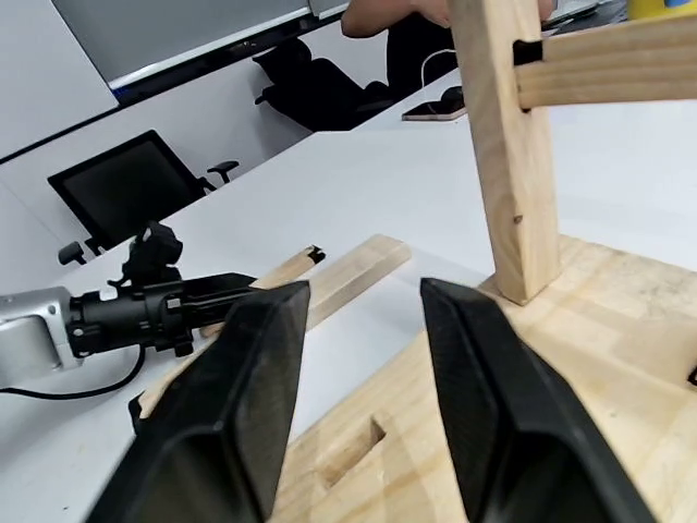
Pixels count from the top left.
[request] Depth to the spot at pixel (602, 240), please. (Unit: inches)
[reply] The spot at pixel (602, 240) sits about 9.5 in away.
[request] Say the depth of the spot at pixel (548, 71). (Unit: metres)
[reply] It's 0.132 m away.
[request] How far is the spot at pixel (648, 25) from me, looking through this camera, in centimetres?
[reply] Somewhere near 10.0 cm.
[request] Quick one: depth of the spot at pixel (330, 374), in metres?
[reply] The depth is 0.225 m.
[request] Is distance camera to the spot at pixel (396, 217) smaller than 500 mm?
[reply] yep
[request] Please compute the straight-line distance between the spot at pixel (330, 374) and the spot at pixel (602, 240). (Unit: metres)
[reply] Close to 0.218 m.
